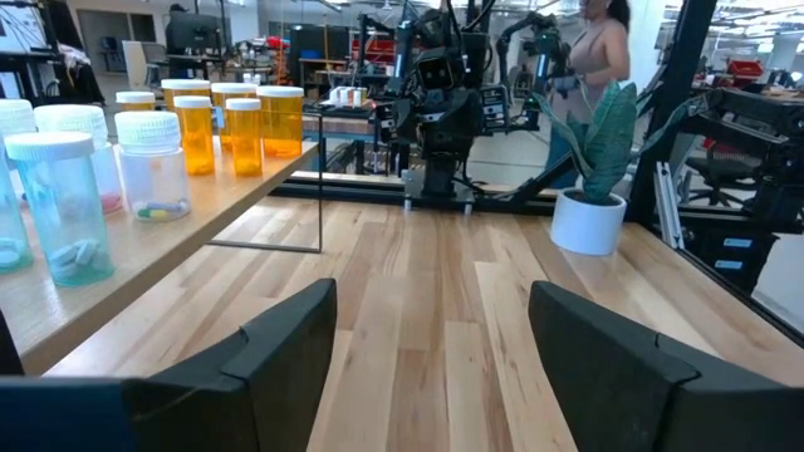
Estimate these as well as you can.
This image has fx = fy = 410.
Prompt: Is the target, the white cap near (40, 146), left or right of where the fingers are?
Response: left

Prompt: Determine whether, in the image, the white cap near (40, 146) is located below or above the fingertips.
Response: above

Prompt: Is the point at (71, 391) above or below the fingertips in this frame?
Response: below

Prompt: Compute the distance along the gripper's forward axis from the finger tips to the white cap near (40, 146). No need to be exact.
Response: about 0.05 metres

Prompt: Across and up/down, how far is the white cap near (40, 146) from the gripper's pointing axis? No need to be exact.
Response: 0.15 metres to the left; 0.03 metres up

